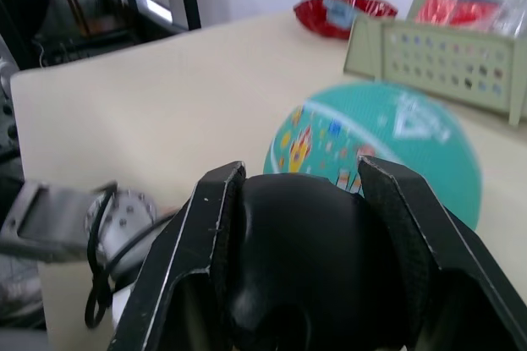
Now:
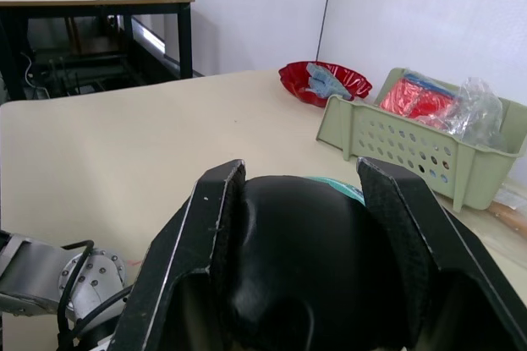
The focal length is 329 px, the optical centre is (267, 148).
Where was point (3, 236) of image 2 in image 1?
[19, 183]
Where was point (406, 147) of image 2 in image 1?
[448, 61]
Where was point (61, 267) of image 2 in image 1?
[85, 209]
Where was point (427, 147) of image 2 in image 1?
[475, 57]
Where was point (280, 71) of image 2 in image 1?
[295, 9]
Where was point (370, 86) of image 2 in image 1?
[396, 10]
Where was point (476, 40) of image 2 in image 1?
out of view
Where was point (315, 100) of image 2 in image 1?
[336, 33]
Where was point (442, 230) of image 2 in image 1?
on the gripper
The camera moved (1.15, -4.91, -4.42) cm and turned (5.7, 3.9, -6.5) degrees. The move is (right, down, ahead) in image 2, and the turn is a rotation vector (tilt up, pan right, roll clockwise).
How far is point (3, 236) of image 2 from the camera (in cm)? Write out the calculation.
Match in image 1: (19, 183)
Lens distortion: small
Without the rotation = (19, 183) rotated by (-5.7, -3.9, 6.5) degrees = (-26, 188)
Parallax in y = 188 − 236 = -48 px
Pixels from centre = 188 − 148 = 40 px
Depth = (focal length × move down − pixels from centre × move ahead) / parallax = (329 × (-4.91) − 40 × (-4.42)) / (-48) = (-1615.39 − (-176.8)) / (-48) = -1438.59 / (-48) = 30.0 cm
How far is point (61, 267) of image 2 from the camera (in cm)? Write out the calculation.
Match in image 1: (85, 209)
Lens distortion: small
Without the rotation = (85, 209) rotated by (-5.7, -3.9, 6.5) degrees = (42, 223)
Parallax in y = 223 − 267 = -44 px
Pixels from centre = 223 − 148 = 75 px
Depth = (focal length × move down − pixels from centre × move ahead) / parallax = (329 × (-4.91) − 75 × (-4.42)) / (-44) = (-1615.39 − (-331.5)) / (-44) = -1283.89 / (-44) = 29.2 cm
